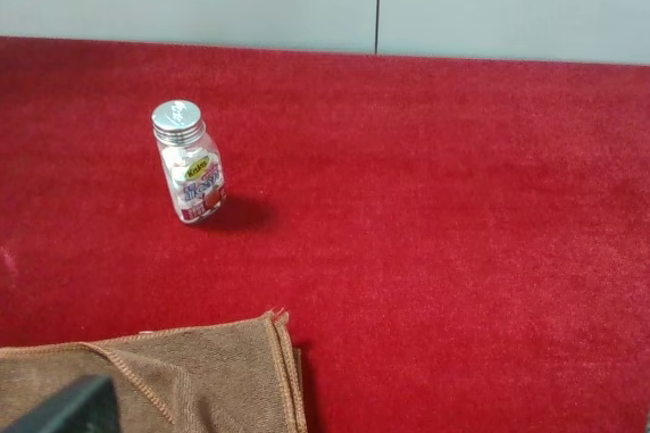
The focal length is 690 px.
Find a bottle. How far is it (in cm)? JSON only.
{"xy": [188, 149], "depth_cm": 46.5}
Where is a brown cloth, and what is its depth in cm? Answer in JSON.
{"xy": [210, 398], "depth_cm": 38.6}
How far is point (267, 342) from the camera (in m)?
0.42
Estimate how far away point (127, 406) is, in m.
0.39
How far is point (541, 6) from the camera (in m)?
0.64
